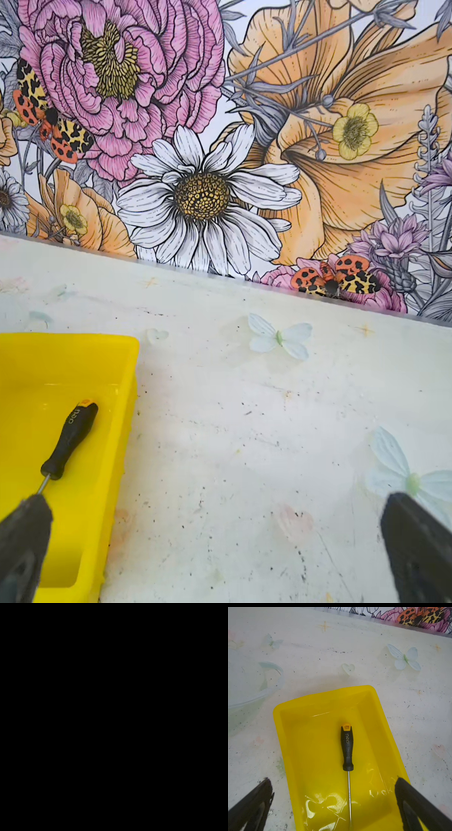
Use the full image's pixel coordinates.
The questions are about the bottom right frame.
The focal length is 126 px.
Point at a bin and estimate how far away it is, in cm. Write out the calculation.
Location: (284, 742)
Edges: (286, 777), (399, 754)
Size in the image = √((399 - 286)² + (777 - 754)²) = 115 px
Physical size ≈ 18.0 cm
Depth = focal length · physical size / size in the image = 126 · 18.0 / 115 = 19.7 cm
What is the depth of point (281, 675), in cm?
28.9
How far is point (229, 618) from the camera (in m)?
0.305
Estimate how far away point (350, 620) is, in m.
0.383
